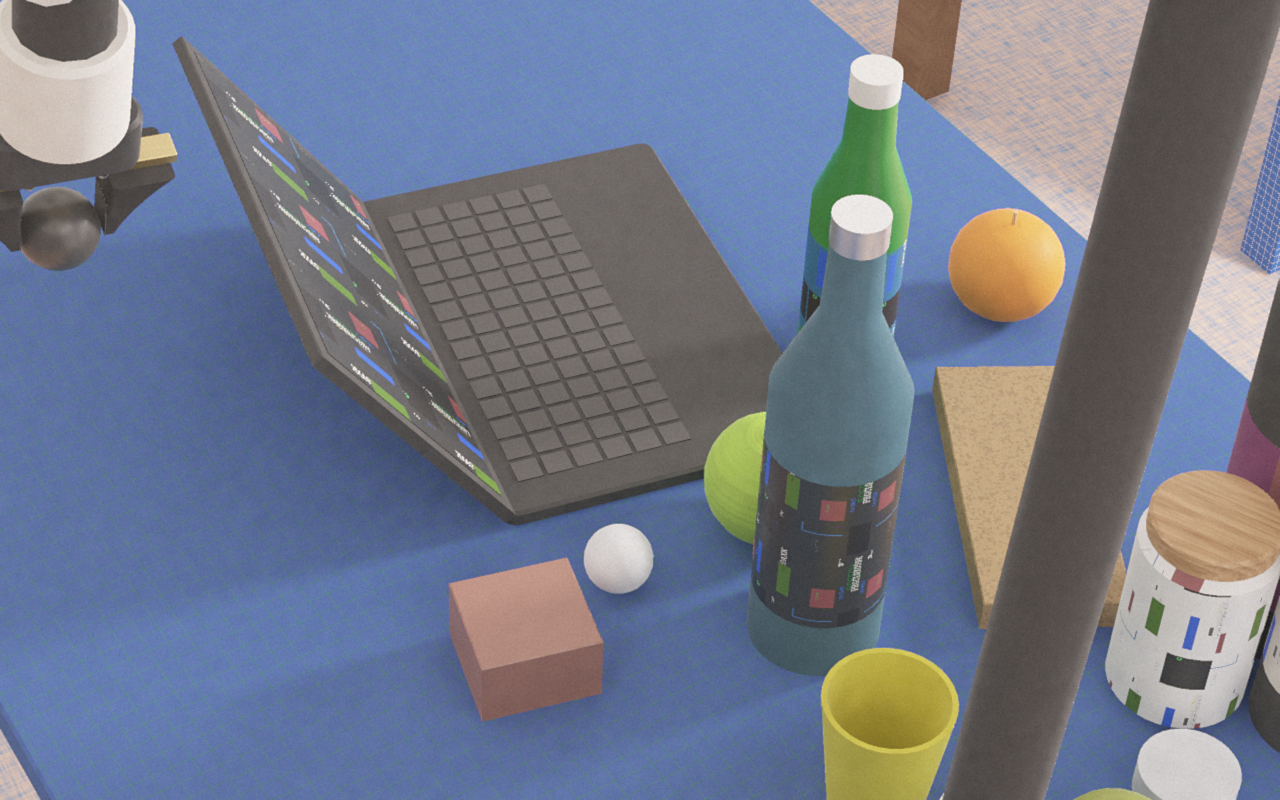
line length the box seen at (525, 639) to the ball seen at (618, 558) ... 0.1 m
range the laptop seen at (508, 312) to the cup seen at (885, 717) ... 0.4 m
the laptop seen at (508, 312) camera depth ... 1.6 m
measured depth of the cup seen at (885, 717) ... 1.3 m
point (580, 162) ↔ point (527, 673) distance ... 0.5 m
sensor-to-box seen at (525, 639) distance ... 1.4 m
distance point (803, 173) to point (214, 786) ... 0.6 m
